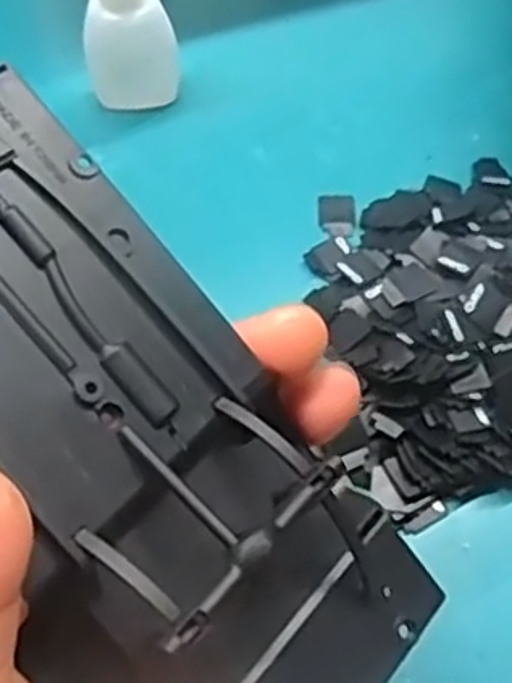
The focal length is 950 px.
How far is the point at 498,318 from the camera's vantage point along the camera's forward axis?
0.31 meters

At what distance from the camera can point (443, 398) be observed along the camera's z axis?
1.007ft

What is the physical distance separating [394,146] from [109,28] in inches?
4.64

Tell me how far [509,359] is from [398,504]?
0.06 m

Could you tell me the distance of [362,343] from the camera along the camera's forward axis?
1.030 ft

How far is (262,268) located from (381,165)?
0.213 feet

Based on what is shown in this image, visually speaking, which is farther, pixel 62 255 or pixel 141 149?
pixel 141 149

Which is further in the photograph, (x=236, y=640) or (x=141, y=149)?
(x=141, y=149)

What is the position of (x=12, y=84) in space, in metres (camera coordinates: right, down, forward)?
(-0.051, -0.053, 0.198)

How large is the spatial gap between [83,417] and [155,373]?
1.8 cm

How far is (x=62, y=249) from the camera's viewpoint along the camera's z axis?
19.1cm

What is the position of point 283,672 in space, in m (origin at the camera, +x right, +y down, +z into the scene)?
(0.006, 0.067, 0.194)

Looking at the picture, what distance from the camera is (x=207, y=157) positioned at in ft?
1.24

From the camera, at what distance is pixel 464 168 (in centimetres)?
36.5

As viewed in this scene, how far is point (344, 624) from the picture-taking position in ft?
0.67

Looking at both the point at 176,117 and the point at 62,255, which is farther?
the point at 176,117

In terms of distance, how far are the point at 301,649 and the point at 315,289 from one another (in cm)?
16.6

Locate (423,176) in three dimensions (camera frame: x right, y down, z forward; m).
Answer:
(0.065, -0.063, 0.363)

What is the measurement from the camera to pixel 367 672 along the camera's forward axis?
20.3 centimetres

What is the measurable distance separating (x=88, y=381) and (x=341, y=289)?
0.531 ft

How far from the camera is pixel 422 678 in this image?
278 millimetres
